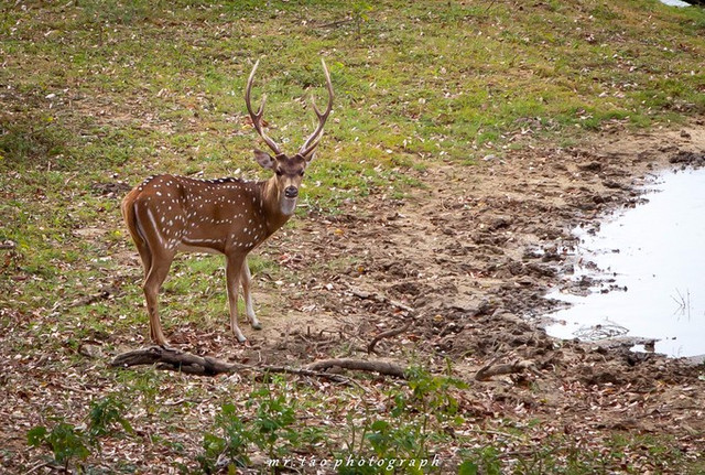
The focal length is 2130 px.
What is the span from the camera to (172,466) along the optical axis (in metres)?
13.1

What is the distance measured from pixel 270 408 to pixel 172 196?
7.10 m

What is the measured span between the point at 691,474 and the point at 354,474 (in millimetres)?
3378

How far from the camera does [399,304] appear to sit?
21016mm

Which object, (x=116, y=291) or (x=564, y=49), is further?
(x=564, y=49)

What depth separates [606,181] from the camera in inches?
1131

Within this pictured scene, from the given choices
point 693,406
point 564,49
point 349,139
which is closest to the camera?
point 693,406

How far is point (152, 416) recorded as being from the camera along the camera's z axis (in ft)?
47.8

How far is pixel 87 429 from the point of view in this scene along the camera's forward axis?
12836 mm

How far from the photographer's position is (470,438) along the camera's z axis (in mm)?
14945

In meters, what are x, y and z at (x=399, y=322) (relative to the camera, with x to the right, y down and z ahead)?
(0.45, 0.81, 20.25)

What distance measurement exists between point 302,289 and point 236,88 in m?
12.7

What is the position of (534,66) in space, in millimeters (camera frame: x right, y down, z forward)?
(3139, -2940, 36594)

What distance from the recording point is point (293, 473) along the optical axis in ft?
43.1

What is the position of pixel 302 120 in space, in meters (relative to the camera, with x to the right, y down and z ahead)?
(-0.74, -1.72, 31.27)

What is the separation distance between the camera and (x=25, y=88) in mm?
31875

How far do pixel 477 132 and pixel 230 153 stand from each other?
473 centimetres

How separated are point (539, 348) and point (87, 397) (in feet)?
16.8

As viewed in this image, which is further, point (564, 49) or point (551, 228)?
point (564, 49)

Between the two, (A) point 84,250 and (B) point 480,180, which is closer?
(A) point 84,250

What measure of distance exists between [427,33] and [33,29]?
721 cm

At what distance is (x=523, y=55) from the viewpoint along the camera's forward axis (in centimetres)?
3772

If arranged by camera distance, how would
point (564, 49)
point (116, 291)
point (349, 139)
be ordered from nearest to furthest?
point (116, 291) < point (349, 139) < point (564, 49)
